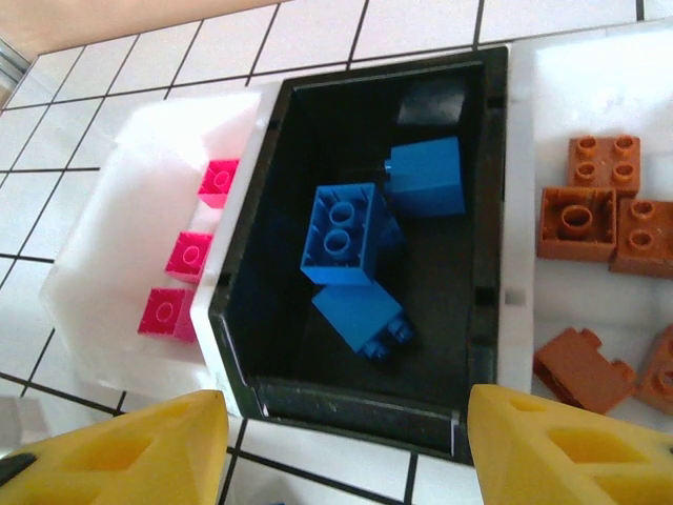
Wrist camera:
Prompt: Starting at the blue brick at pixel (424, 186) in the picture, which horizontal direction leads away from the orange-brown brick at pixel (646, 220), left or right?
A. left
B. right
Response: A. left

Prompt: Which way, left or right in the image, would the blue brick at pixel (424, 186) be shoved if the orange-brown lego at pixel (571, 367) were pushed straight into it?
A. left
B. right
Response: A. left

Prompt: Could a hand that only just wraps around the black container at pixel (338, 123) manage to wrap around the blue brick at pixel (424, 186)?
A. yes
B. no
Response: A. yes

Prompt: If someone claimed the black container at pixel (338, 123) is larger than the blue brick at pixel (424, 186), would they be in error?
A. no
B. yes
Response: A. no

